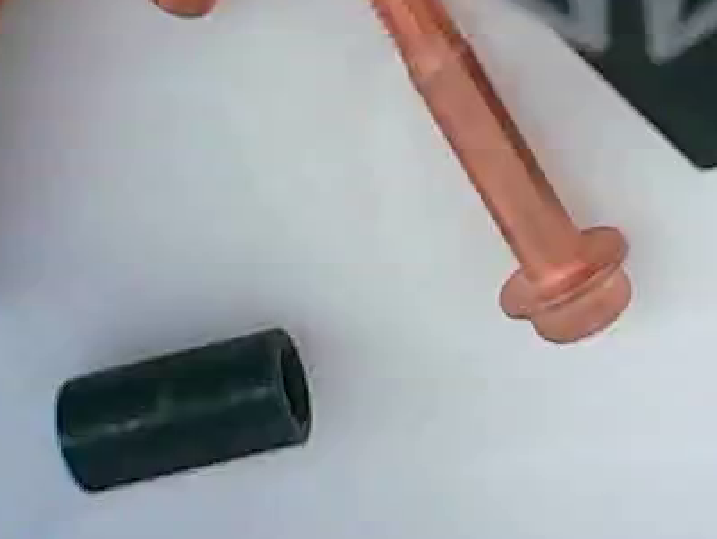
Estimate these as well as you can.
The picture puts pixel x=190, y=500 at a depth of 0.217 meters.
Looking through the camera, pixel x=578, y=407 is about 0.219 meters away.
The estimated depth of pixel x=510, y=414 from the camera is 0.220 meters.
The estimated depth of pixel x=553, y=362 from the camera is 0.220 meters.
